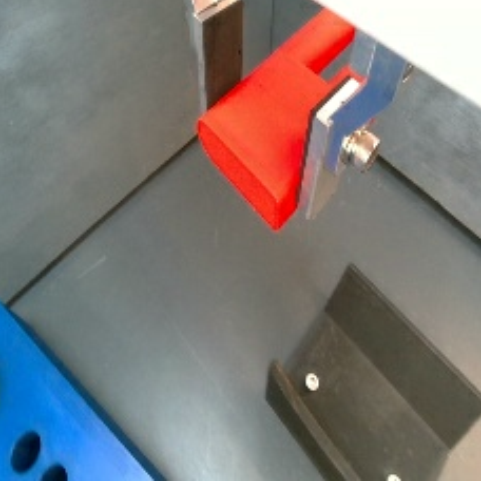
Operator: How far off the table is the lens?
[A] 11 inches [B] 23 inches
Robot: A
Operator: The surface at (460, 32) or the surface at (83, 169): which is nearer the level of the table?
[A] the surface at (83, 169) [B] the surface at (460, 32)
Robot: A
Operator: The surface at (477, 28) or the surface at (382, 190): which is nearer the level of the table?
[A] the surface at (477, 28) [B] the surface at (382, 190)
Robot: B
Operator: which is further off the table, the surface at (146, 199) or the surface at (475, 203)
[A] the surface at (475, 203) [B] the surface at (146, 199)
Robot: A
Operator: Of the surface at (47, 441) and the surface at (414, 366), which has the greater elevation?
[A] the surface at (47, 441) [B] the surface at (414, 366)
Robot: A
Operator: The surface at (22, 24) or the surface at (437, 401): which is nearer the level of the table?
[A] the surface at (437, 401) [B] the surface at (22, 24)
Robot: A
